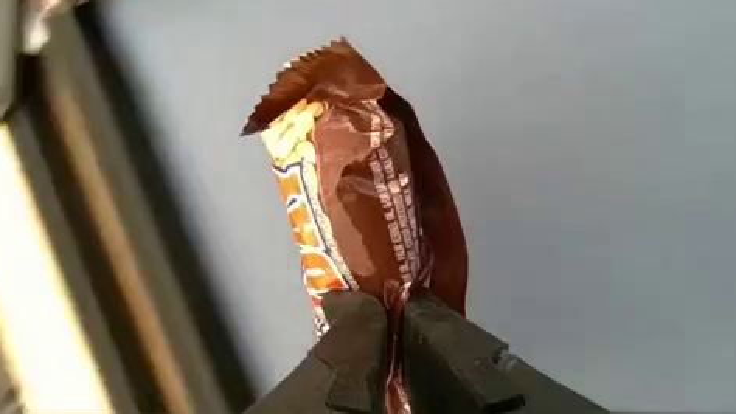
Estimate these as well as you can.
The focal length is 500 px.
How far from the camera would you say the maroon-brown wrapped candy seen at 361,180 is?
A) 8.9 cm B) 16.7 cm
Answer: A
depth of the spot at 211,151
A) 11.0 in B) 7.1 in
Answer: B
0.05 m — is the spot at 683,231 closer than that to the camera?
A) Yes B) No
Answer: B
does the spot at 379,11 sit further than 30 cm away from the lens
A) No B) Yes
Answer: A
